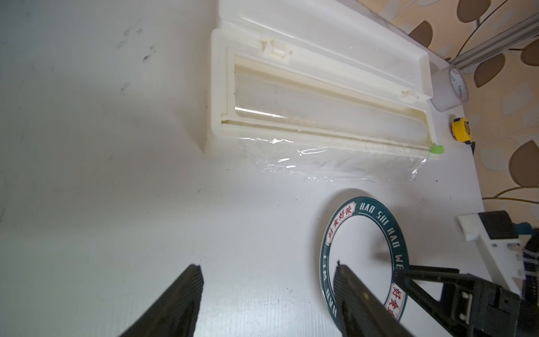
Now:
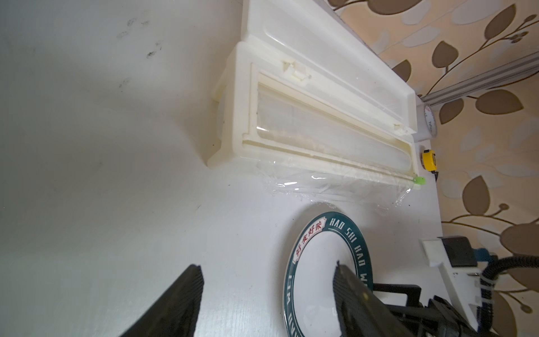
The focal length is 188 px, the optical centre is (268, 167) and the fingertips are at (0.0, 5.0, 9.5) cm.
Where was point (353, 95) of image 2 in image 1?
[346, 65]
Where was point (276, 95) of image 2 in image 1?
[258, 76]
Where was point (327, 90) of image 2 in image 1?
[314, 64]
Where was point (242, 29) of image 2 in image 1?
[216, 17]
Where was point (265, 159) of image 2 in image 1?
[246, 136]
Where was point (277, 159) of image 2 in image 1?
[259, 136]
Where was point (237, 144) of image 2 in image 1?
[215, 124]
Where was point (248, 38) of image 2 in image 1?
[222, 24]
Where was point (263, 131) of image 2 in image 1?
[243, 111]
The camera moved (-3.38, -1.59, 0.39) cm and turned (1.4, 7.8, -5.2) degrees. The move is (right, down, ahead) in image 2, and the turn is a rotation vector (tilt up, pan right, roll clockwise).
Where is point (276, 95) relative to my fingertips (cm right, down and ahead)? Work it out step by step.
In image 1: (258, 76)
Lens distortion: small
Corrected for the turn = (258, 76) rotated by (-1.4, -7.8, 5.2) degrees = (240, 79)
Disparity in x = 240 - 276 = -36 px
Pixels from centre = 240 - 268 = -28 px
Depth = (focal length * move right - pixels from centre * move ahead) / disparity = (188 * (-3.38) - (-28) * 0.39) / (-36) = (-635.44 - (-10.92)) / (-36) = -624.52 / (-36) = 17.3 cm
Right of the camera ≈ 0.7 cm
Down from the camera ≈ -6.2 cm
From the fingertips = (right, down, depth) - fingertips = (0.7, -6.2, 17.3) - (0.0, 5.0, 9.5) = (0.7, -11.2, 7.8) cm
Would closing now pinch that exact spot? no
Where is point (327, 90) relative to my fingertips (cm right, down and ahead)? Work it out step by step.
In image 1: (314, 64)
Lens distortion: small
Corrected for the turn = (314, 64) rotated by (-1.4, -7.8, 5.2) degrees = (296, 76)
Disparity in x = 296 - 327 = -31 px
Pixels from centre = 296 - 268 = 28 px
Depth = (focal length * move right - pixels from centre * move ahead) / disparity = (188 * (-3.38) - 28 * 0.39) / (-31) = (-635.44 - 10.92) / (-31) = -646.36 / (-31) = 20.9 cm
Right of the camera ≈ 6.5 cm
Down from the camera ≈ -8.0 cm
From the fingertips = (right, down, depth) - fingertips = (6.5, -8.0, 20.9) - (0.0, 5.0, 9.5) = (6.5, -13.0, 11.4) cm
Would closing now pinch that exact spot? no
